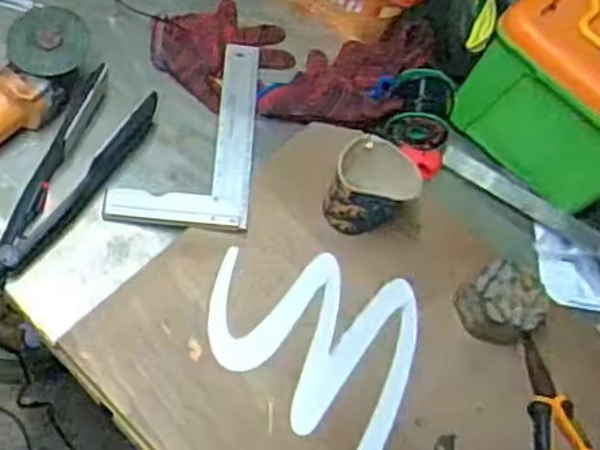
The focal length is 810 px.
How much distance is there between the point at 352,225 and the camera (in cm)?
86.0

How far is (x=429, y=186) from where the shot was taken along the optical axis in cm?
94.0

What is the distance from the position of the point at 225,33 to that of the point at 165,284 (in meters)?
0.344

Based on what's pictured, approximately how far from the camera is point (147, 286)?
31.23 inches

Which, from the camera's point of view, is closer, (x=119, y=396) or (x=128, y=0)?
(x=119, y=396)

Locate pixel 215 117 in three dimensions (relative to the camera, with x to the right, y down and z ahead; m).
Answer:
(-0.097, -0.120, 0.900)

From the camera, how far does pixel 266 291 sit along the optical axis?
32.31 inches

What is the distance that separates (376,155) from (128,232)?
0.857 ft

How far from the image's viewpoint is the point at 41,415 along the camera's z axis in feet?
4.582

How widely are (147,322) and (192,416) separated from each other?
3.87 inches

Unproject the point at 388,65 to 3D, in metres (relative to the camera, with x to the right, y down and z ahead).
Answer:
(0.096, -0.184, 0.957)

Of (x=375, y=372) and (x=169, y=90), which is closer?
(x=375, y=372)

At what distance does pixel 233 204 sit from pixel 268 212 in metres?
0.039

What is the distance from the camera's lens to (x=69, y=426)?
1.397 metres

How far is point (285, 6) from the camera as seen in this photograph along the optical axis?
1015 millimetres

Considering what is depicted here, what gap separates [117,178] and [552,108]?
0.447 metres

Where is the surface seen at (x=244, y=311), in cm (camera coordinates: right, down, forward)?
(-5.7, 8.5, 80.5)

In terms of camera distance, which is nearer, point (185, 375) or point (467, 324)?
point (185, 375)

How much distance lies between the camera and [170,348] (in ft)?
2.535

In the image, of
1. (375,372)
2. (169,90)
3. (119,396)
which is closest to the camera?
(119,396)

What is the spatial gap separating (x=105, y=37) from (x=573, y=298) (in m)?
0.592

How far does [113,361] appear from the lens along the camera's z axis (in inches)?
29.61

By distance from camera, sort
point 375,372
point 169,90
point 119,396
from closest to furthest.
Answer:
point 119,396 < point 375,372 < point 169,90
